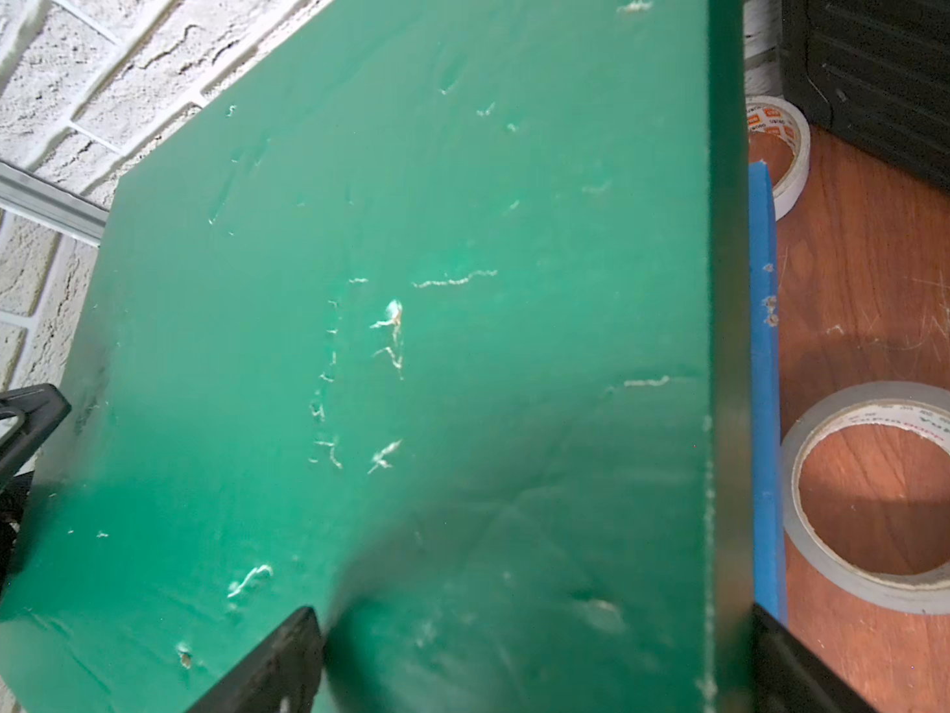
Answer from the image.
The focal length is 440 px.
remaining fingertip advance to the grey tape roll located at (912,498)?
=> Roughly 4.7 inches.
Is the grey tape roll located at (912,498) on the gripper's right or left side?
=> Right for the grey tape roll located at (912,498).
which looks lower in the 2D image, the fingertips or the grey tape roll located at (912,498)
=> In the 2D image, the fingertips appear lower than the grey tape roll located at (912,498).
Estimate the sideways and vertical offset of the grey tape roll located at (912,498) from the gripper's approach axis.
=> You'd move 7.8 inches right and 2.5 inches down.
